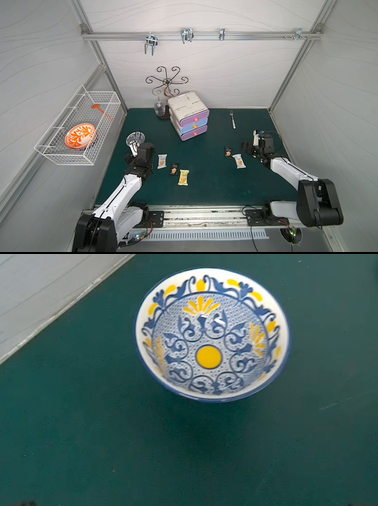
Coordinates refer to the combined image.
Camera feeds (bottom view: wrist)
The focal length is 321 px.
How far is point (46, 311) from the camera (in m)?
0.351
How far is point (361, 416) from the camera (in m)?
0.272
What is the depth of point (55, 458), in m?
0.245
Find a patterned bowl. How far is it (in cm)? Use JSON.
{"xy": [212, 333], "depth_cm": 29.8}
